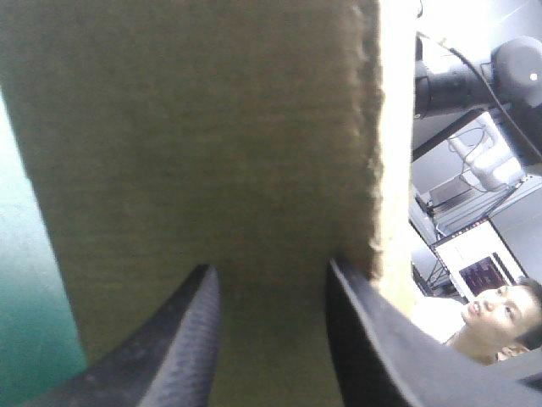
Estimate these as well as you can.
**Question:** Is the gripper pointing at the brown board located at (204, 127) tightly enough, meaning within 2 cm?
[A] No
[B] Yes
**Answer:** [A]

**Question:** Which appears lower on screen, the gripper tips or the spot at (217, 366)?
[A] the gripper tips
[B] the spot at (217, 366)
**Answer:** [B]

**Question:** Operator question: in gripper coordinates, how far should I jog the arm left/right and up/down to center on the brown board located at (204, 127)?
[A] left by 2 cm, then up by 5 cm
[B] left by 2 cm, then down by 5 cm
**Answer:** [A]

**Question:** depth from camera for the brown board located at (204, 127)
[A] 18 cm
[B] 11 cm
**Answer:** [B]

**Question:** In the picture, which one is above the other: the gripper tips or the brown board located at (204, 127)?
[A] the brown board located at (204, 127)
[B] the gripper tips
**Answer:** [A]

